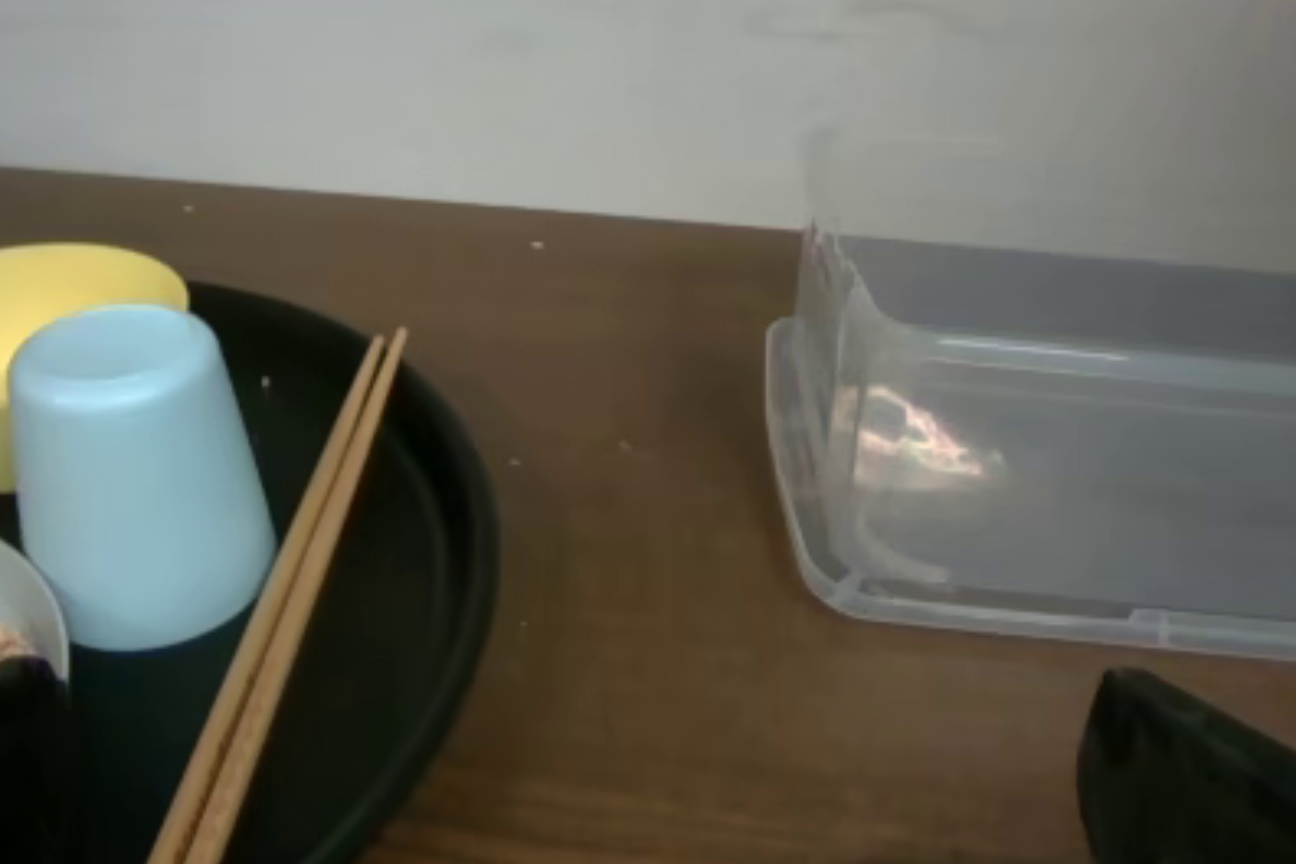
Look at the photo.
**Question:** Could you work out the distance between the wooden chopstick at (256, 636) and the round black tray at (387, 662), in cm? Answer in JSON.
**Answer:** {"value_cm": 3.9}

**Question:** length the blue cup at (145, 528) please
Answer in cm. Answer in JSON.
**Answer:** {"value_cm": 10.1}

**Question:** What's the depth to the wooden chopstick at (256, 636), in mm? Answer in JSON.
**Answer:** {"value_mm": 307}

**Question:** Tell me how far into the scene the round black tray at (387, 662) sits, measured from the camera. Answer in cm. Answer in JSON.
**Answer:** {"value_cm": 31.8}

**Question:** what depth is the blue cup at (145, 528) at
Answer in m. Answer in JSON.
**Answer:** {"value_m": 0.302}

